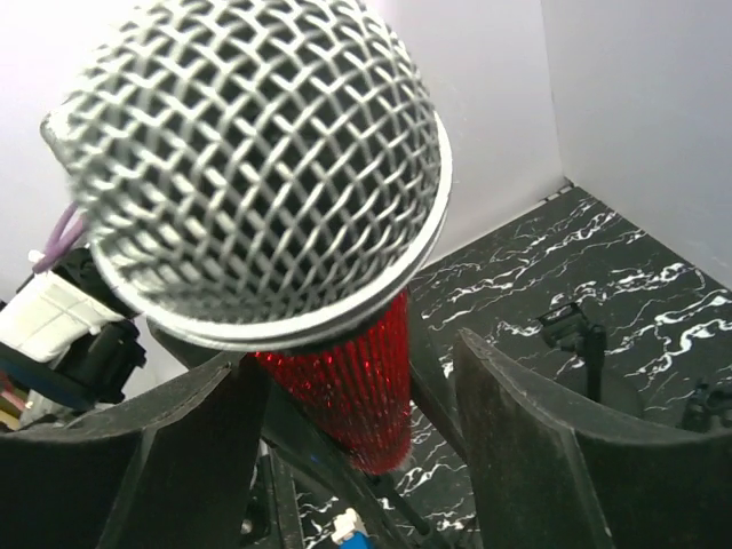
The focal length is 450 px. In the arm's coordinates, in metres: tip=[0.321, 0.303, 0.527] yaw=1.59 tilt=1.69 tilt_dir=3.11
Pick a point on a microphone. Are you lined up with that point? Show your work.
Microphone: pixel (253, 148)
Going straight down, the gripper lands: below the image
Offset right in the image ≈ 0.017 m
Offset up in the image ≈ -0.034 m, after correcting for the viewing angle (in raw pixels, the point is above the landing spot)
Image right, in the arm's axes = (cos(yaw), sin(yaw)) = (cos(1.59), sin(1.59)) = (-0.019, 1.000)
Image up, in the arm's axes = (-sin(yaw), cos(yaw)) = (-1.000, -0.019)
Move = offset right · image right + offset up · image up = 0.017 · (-0.019, 1.000) + (-0.034) · (-1.000, -0.019) = (0.034, 0.018) m
Goal = tip + move = (0.321, 0.303) + (0.034, 0.018) = (0.355, 0.321) m
Distance to move = √(0.034² + 0.018²) = 0.038 m
Lined up (within 0.02 m)? 0.038 ≥ 0.02, so no
